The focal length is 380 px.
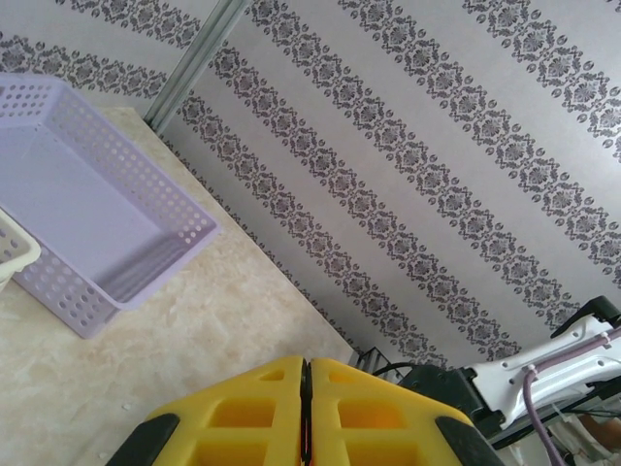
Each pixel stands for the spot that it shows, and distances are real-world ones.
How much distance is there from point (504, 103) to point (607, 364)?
1.497 ft

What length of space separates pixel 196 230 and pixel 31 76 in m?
0.306

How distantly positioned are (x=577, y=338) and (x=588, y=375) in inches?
1.53

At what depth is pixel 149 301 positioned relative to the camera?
0.511 meters

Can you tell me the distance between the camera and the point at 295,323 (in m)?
0.708

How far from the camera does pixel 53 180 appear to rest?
53.3cm

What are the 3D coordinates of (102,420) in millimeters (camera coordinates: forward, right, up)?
(373, -199, -182)

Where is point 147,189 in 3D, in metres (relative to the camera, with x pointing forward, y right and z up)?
(0.601, -0.246, 0.073)

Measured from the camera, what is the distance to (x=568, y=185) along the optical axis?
26.04 inches

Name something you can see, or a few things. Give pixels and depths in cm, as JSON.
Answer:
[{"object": "lilac perforated basket", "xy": [88, 223], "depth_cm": 52.5}]

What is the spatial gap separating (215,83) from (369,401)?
34.26 inches

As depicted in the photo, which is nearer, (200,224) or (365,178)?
(200,224)

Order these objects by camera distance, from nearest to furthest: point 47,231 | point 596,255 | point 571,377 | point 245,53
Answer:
point 571,377 → point 47,231 → point 596,255 → point 245,53

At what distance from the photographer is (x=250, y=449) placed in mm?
58

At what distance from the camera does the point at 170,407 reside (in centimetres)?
6.7

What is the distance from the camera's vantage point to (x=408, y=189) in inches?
29.61

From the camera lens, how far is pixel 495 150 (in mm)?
685

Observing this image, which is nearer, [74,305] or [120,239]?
[74,305]
